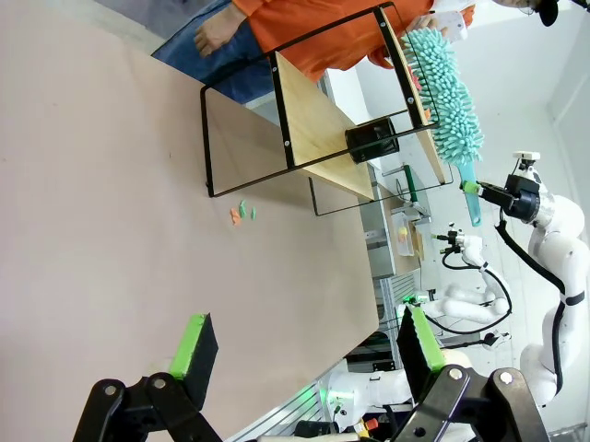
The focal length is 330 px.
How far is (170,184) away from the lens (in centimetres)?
44.9

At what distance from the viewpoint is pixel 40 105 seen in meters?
0.275

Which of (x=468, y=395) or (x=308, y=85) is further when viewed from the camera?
(x=308, y=85)

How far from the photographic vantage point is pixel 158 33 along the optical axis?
1.639 metres

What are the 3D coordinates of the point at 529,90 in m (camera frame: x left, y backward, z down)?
(-1.971, -2.206, -1.259)

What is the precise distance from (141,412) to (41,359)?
0.256 m

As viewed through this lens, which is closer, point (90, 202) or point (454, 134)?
point (90, 202)

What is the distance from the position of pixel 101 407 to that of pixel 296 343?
0.607m

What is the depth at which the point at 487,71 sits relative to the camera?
2019 millimetres

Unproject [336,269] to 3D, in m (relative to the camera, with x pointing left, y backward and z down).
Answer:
(-0.101, -0.946, 0.095)

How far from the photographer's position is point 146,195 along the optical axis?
40.4 centimetres

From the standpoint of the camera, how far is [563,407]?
2.045m

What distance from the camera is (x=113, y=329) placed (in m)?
0.317

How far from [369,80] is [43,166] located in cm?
218.4

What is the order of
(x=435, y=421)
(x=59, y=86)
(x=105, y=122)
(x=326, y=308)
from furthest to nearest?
(x=326, y=308) > (x=105, y=122) > (x=59, y=86) > (x=435, y=421)

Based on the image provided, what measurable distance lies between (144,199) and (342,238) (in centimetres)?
72.2

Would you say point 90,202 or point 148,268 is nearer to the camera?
point 90,202

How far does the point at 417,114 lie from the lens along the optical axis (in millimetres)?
407

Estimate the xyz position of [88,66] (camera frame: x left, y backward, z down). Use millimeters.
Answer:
(288, -342, -228)

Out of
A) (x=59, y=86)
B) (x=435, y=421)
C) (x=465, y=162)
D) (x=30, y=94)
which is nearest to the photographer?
(x=435, y=421)

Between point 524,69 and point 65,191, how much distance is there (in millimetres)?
2864

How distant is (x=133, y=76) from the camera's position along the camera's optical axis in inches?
16.37

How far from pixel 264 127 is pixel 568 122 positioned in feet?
9.767
